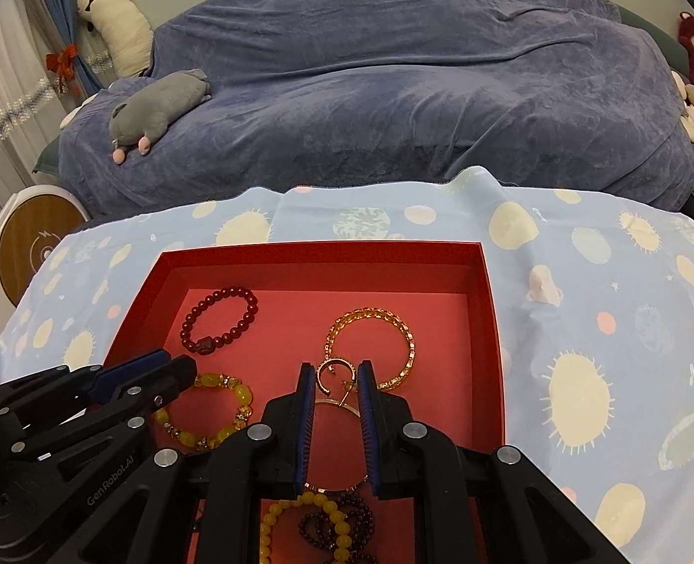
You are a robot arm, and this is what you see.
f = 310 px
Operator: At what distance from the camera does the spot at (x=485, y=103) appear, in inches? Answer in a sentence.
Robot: The spot at (x=485, y=103) lies at roughly 23 inches from the camera.
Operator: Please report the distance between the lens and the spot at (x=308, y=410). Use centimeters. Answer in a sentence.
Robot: Looking through the camera, the spot at (x=308, y=410) is about 9 centimeters away.
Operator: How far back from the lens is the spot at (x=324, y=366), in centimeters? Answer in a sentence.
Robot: Measured from the camera, the spot at (x=324, y=366) is 19 centimeters away.
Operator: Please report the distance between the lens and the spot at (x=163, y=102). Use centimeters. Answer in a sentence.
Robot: From where the picture was taken, the spot at (x=163, y=102) is about 75 centimeters away.
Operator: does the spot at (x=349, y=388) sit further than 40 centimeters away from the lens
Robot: no
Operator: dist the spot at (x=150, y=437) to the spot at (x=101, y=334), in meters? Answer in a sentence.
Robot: In the real scene, the spot at (x=150, y=437) and the spot at (x=101, y=334) are separated by 0.25 meters, point to point.
